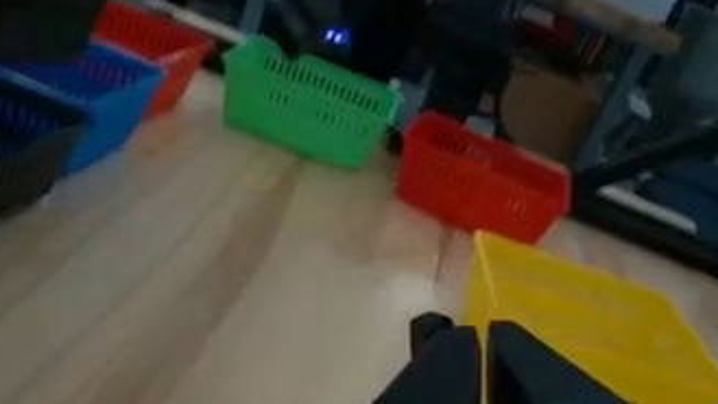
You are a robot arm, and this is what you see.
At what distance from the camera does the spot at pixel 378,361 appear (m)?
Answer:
0.401
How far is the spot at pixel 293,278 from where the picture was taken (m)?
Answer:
0.452
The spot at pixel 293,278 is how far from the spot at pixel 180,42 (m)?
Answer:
0.292
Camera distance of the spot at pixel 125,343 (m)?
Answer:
0.339
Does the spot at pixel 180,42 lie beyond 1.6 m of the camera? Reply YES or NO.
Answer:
NO
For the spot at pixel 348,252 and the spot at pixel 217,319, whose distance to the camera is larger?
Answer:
spot at pixel 348,252
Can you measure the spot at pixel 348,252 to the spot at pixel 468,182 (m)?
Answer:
0.157
